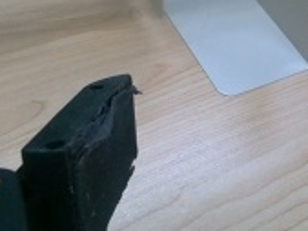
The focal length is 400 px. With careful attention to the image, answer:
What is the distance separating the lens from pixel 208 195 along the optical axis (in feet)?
0.78

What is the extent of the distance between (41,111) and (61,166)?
0.20m

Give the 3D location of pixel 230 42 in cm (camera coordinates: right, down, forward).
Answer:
(6.1, -5.8, 30.9)

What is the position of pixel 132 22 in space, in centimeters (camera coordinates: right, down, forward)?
(-1.6, -7.3, 31.3)

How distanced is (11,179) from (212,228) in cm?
17.2

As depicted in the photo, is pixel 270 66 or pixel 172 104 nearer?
pixel 172 104

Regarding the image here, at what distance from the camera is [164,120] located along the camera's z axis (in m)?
0.27

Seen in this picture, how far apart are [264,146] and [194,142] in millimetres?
48

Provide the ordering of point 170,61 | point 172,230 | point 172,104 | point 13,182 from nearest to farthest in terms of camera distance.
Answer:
point 13,182
point 172,230
point 172,104
point 170,61

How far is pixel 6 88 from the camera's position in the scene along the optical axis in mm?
271

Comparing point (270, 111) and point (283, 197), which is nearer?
point (283, 197)

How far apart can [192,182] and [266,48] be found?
134mm

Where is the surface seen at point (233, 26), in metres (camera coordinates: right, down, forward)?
(0.067, -0.074, 0.320)

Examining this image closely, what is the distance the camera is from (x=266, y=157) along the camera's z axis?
25.3 centimetres

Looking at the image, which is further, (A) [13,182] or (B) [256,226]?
(B) [256,226]

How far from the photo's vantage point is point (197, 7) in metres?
0.33

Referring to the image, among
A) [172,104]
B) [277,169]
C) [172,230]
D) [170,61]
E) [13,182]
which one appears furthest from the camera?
[170,61]

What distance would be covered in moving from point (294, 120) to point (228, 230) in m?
0.10

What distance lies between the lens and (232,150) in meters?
0.26

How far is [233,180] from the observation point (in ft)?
0.80

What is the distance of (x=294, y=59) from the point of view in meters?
0.30

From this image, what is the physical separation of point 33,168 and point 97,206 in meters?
0.01

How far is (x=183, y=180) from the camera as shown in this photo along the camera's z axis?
242 mm
